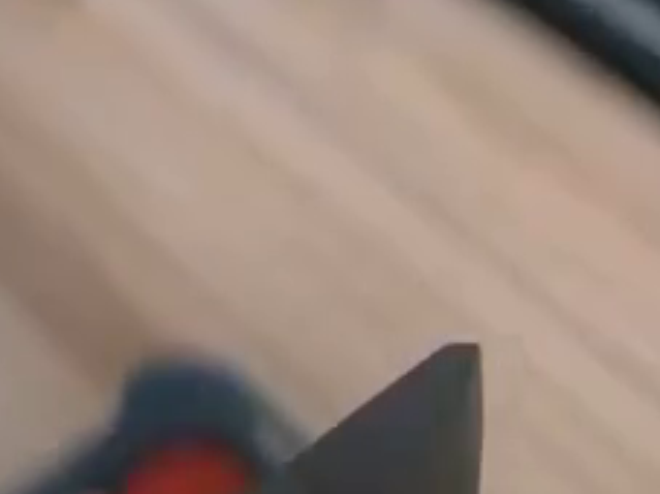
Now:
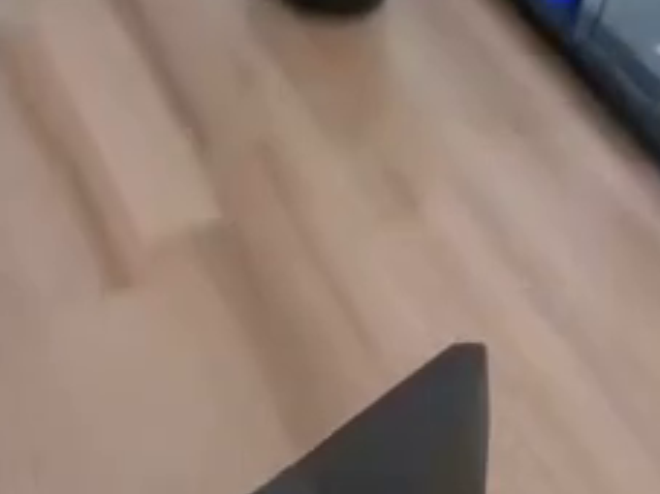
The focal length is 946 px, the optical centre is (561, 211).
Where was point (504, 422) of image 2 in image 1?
[225, 194]
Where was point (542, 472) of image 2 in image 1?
[275, 231]
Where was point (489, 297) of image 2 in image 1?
[185, 72]
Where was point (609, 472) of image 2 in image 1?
[349, 213]
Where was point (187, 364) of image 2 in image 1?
out of view
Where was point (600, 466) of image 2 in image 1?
[338, 210]
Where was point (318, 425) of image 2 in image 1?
[11, 249]
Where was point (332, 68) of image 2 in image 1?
out of view
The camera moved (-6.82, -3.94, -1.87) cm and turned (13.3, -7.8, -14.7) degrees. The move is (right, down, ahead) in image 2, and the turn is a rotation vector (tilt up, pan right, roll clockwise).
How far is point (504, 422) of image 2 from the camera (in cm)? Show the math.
Same point in image 1: (225, 194)
Lens distortion: small
With the camera's turn undone = (225, 194) rotated by (-13.3, 7.8, 14.7) degrees = (347, 344)
Parallax in x = 347 - 504 = -157 px
Pixels from centre = 347 - 561 = -214 px
Depth = (focal length × move right - pixels from centre × move ahead) / parallax = (946 × (-6.82) - (-214) × (-1.87)) / (-157) = (-6451.72 - 400.18) / (-157) = -6851.9 / (-157) = 43.6 cm
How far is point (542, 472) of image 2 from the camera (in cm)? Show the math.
Same point in image 1: (275, 231)
Lens distortion: small
With the camera's turn undone = (275, 231) rotated by (-13.3, 7.8, 14.7) degrees = (381, 392)
Parallax in x = 381 - 542 = -161 px
Pixels from centre = 381 - 561 = -180 px
Depth = (focal length × move right - pixels from centre × move ahead) / parallax = (946 × (-6.82) - (-180) × (-1.87)) / (-161) = (-6451.72 - 336.6) / (-161) = -6788.32 / (-161) = 42.2 cm
